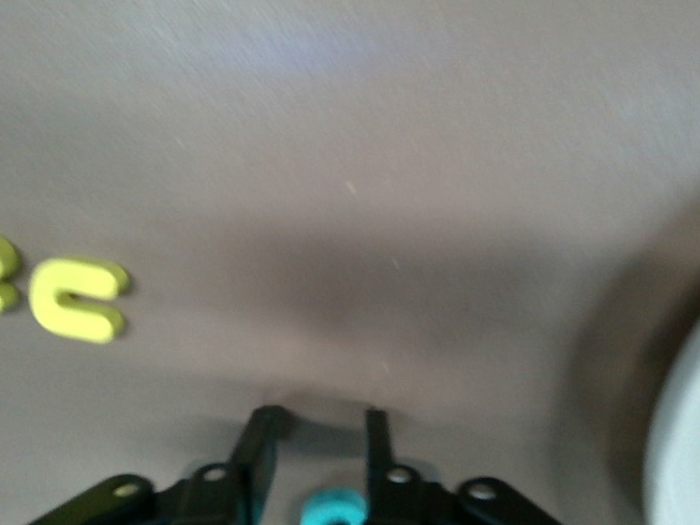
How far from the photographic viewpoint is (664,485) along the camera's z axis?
134 millimetres

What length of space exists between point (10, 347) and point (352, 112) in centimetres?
13.0

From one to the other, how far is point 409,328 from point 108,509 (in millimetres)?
92

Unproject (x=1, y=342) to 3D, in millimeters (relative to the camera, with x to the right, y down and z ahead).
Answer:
(-110, 25, 151)

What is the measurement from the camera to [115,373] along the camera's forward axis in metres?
0.154

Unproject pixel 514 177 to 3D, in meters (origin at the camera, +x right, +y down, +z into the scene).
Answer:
(0.049, -0.025, 0.141)

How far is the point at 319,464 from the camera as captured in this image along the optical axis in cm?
16.3

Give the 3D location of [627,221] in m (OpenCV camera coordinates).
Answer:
(0.084, -0.013, 0.144)

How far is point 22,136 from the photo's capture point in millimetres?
136

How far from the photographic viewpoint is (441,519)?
0.352 feet

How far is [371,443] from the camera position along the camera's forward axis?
0.135 metres

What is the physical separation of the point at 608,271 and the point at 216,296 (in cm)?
12.2

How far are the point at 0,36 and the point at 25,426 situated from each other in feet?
0.393

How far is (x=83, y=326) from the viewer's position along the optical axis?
5.59 inches

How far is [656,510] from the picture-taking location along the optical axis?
136mm

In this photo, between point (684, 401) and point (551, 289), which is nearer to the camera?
point (684, 401)

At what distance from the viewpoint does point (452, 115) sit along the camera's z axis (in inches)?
5.39

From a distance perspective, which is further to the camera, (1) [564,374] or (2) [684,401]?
(1) [564,374]

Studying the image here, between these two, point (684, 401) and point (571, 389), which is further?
point (571, 389)

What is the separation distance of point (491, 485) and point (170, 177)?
118mm

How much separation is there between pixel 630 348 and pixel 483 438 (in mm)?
56
